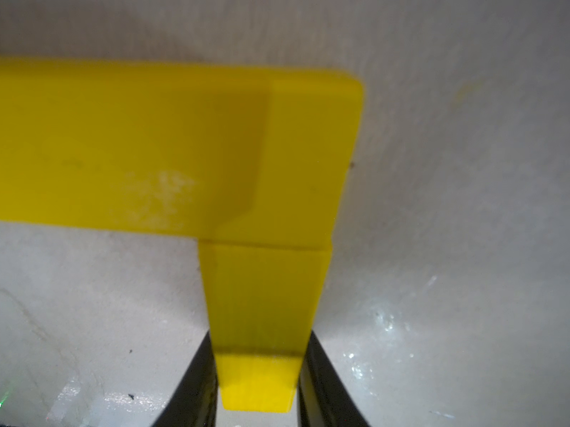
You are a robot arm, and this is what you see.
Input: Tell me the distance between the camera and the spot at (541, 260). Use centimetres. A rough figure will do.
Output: The camera is 7 cm from the spot at (541, 260).
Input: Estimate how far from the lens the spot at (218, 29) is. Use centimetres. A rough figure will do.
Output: 4 cm.
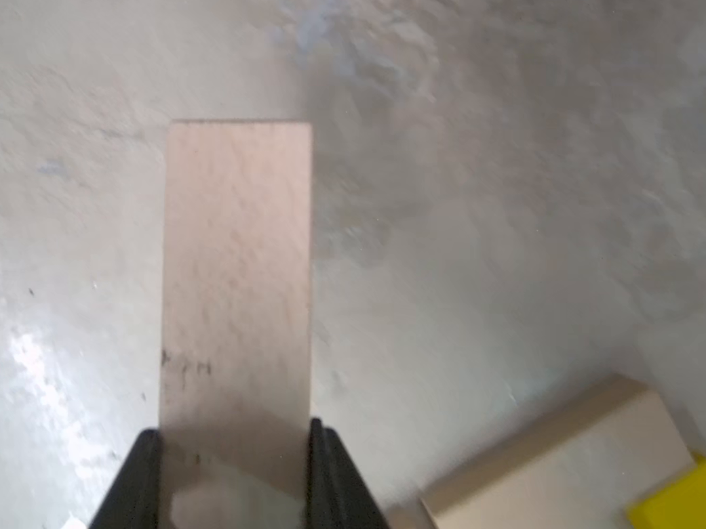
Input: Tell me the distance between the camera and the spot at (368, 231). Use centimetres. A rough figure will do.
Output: The camera is 19 cm from the spot at (368, 231).
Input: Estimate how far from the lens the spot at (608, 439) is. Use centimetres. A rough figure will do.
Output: 20 cm.
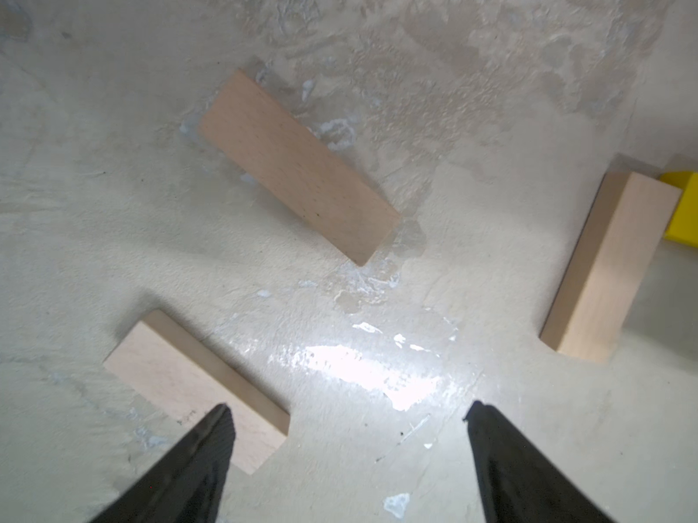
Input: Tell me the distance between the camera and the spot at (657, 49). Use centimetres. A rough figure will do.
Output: The camera is 13 cm from the spot at (657, 49).
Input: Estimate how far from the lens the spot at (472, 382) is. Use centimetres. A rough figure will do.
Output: 17 cm.
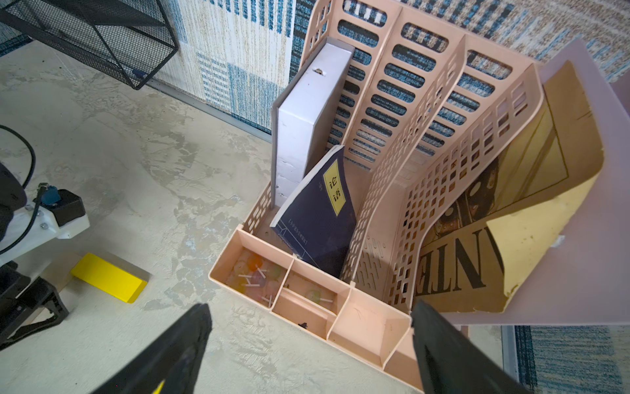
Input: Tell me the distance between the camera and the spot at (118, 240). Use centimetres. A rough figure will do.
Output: The camera is 35 cm from the spot at (118, 240).
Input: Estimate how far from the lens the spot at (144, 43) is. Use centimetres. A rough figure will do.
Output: 45 cm.
